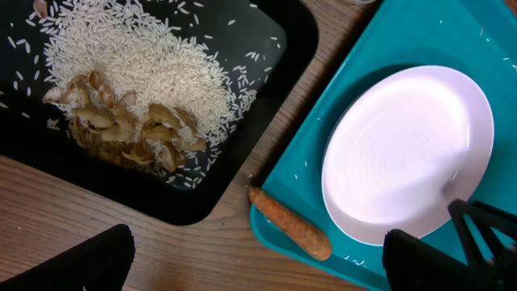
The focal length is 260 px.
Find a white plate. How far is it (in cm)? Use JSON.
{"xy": [408, 153], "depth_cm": 26.6}
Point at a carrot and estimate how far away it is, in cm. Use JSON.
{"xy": [309, 238], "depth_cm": 24.9}
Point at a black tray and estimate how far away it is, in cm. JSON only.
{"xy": [38, 145], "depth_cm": 19.4}
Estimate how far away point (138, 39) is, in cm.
19.2
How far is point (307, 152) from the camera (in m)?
0.251
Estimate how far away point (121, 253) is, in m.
0.087
